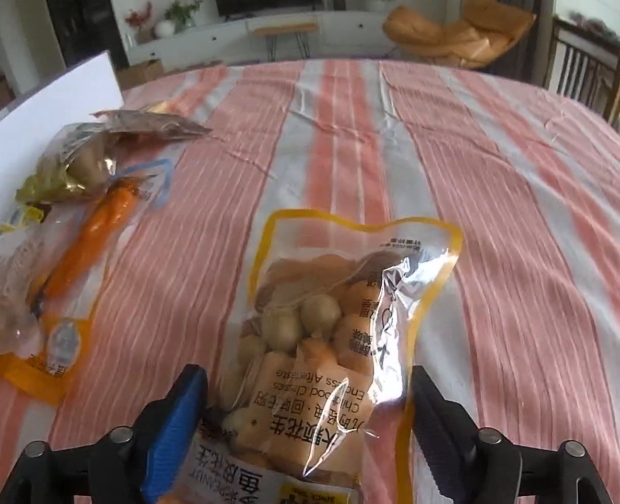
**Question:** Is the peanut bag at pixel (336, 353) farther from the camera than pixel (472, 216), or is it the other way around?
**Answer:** My answer is pixel (472, 216).

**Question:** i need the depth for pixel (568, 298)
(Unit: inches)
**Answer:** Roughly 5.3 in.

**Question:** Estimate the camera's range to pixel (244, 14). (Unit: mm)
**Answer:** It's 2223 mm away.

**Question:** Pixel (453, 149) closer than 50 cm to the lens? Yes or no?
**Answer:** yes

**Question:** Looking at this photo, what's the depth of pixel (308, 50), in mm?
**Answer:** About 2280 mm.

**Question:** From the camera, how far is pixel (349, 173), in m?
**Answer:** Looks like 0.216 m.

